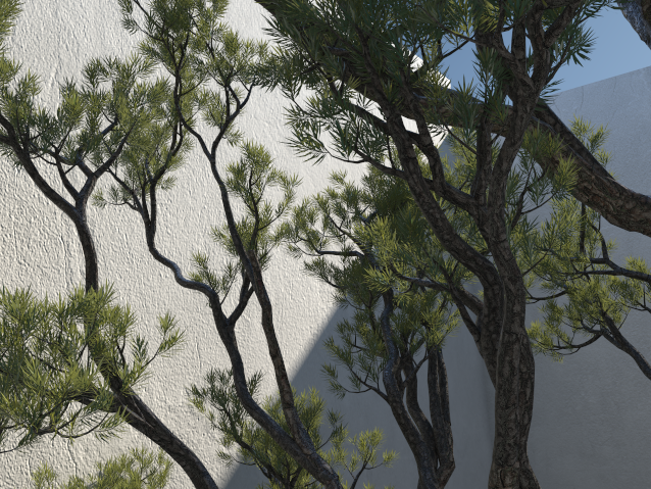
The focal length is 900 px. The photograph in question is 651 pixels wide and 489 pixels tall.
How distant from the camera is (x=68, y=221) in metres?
2.42

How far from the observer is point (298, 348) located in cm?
323

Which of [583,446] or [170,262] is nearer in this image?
[170,262]

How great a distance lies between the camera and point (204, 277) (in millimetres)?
2029

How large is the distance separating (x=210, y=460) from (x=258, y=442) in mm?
815

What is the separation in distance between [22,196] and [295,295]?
4.00 feet

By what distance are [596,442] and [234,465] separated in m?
2.19

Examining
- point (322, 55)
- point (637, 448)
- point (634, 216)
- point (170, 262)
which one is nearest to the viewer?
point (322, 55)

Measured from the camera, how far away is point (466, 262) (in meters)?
1.14

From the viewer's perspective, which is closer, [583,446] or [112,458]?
[112,458]

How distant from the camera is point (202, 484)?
1372 millimetres

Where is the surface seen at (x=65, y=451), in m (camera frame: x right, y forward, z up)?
(-0.65, 2.24, -0.52)

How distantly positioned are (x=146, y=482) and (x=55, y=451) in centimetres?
26

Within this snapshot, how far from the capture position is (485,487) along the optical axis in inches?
173

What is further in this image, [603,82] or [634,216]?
[603,82]

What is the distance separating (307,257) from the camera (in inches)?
134

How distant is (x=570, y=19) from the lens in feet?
2.68

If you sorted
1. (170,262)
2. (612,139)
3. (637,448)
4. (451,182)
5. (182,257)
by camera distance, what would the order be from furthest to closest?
1. (612,139)
2. (637,448)
3. (182,257)
4. (451,182)
5. (170,262)

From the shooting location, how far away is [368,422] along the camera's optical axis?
3.55 m

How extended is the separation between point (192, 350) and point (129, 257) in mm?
358

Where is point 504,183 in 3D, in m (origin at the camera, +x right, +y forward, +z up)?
(0.19, 0.96, 0.06)

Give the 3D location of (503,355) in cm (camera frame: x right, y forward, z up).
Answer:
(20, 102, -13)

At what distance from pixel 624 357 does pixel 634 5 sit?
308 cm
